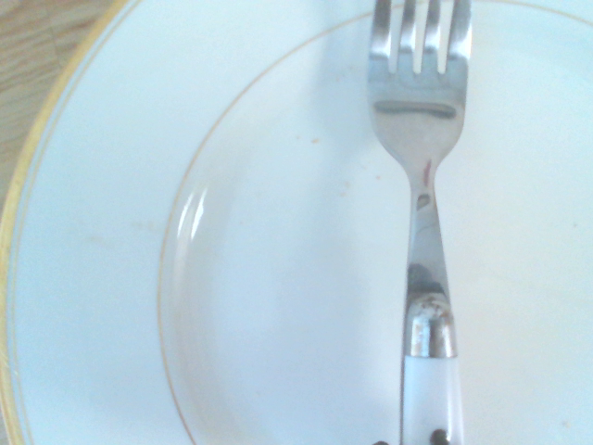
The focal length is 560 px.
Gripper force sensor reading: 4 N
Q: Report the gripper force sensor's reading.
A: The gripper force sensor reads 4 N.
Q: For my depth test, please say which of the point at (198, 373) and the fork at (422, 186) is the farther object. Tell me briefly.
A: Farther: the point at (198, 373)
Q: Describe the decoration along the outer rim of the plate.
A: The plate's outer rim has a gold-coloured band.
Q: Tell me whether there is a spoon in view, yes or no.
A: No, there's no spoon.
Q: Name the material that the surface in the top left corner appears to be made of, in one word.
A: Wood
